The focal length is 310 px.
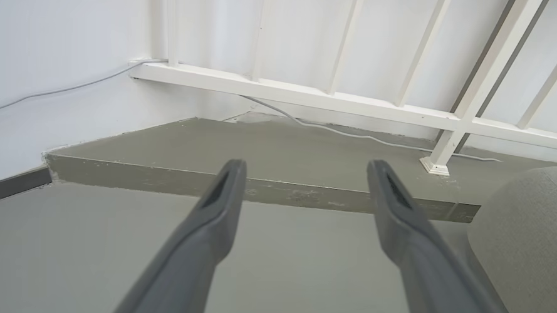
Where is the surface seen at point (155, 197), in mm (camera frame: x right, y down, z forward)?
(-287, 95, 727)

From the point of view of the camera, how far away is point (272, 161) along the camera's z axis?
79.3cm

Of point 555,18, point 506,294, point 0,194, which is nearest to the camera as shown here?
point 506,294

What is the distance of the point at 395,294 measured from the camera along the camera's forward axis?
2.042 ft

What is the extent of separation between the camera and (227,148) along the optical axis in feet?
2.654

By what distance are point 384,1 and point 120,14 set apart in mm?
680

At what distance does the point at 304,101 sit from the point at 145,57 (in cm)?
38.1

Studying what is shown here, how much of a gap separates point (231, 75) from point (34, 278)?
21.66 inches

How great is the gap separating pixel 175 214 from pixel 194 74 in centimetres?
32.2

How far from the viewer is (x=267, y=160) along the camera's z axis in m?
0.795

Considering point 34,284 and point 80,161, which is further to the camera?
point 80,161

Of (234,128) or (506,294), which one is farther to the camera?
(234,128)

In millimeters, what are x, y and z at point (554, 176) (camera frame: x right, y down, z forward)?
(498, 37, 510)

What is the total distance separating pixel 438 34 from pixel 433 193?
19.06 inches

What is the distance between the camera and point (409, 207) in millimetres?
83

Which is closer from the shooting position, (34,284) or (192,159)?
(34,284)

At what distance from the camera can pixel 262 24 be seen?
66.6cm

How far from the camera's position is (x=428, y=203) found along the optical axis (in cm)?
78.7

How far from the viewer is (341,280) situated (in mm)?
630

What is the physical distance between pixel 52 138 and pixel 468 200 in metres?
1.029

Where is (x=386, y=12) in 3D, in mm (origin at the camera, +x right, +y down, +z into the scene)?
(315, -423, 867)

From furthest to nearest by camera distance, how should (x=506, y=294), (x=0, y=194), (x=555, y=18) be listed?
(x=555, y=18) → (x=0, y=194) → (x=506, y=294)

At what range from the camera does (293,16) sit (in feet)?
2.875
